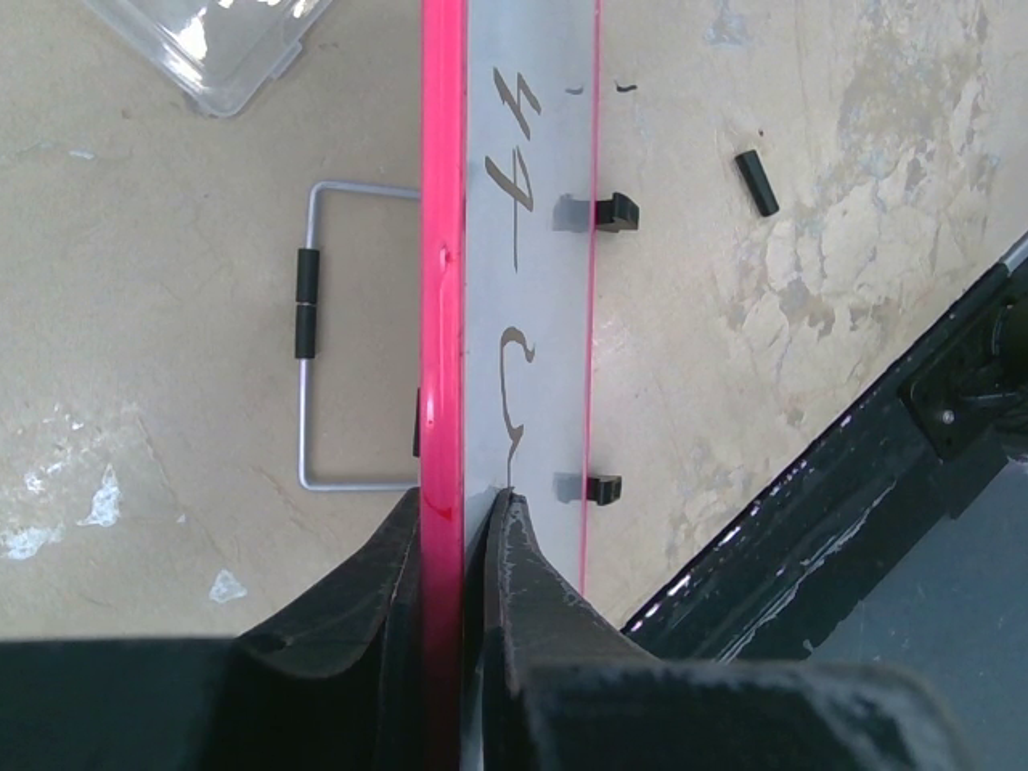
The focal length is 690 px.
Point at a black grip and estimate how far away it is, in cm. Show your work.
Pixel: (750, 164)
Edges: (743, 152), (773, 215)
Size in the image = √((773 - 743)² + (215 - 152)²) = 70 px
True size ≈ 4.1 cm
Distance = focal length · true size / size in the image = 690 · 4.1 / 70 = 40.4 cm
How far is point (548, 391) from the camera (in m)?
0.210
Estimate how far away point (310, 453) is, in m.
0.349
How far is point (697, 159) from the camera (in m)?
0.404
